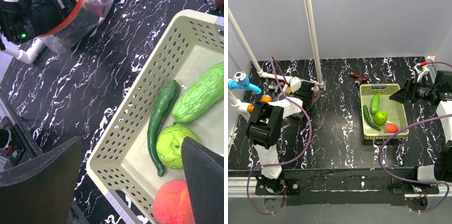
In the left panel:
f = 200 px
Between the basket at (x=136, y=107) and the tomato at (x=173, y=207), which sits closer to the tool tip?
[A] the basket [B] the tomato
[B] the tomato
